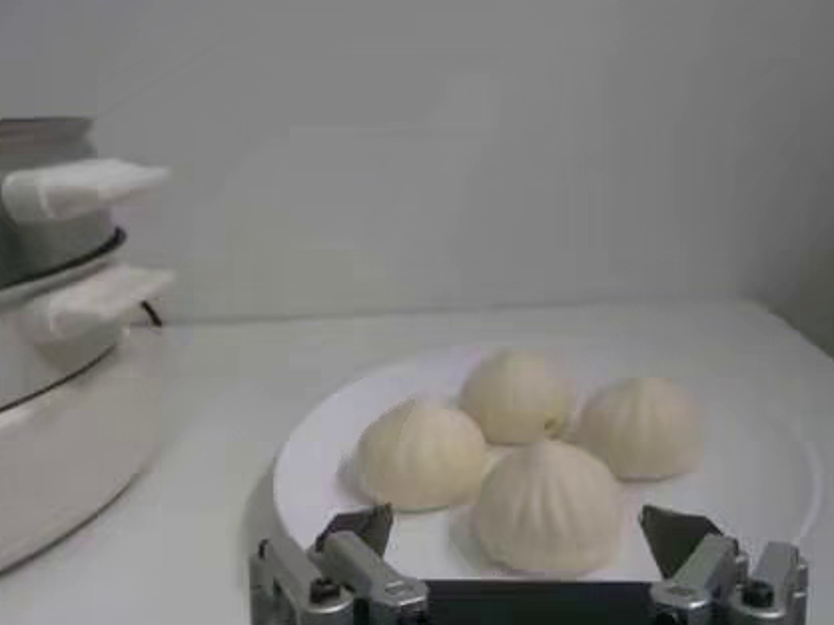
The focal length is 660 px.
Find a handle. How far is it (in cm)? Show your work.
Pixel: (66, 192)
Opposite edges: (4, 201), (168, 174)
Size in the image = √((168 − 4)² + (201 − 174)²) = 166 px
Real size ≈ 8.5 cm
Distance = focal length × real size ÷ size in the image = 660 × 8.5 ÷ 166 = 33.8 cm
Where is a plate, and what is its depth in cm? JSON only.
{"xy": [753, 484], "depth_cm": 40.0}
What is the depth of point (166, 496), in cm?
41.7
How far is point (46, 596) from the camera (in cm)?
33.9
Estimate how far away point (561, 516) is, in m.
0.304
